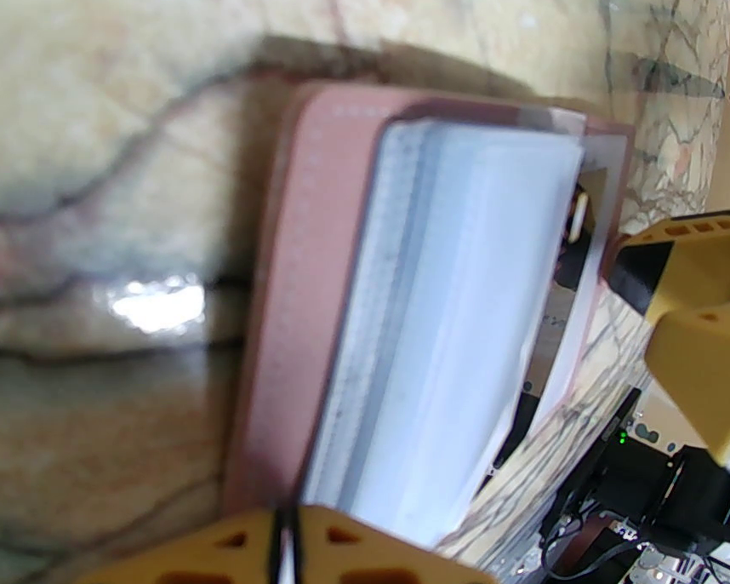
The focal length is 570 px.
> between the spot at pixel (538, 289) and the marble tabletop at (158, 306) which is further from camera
the spot at pixel (538, 289)
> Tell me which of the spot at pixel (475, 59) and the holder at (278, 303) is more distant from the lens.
the spot at pixel (475, 59)
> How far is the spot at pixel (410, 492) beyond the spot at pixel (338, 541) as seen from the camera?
2.2 centimeters
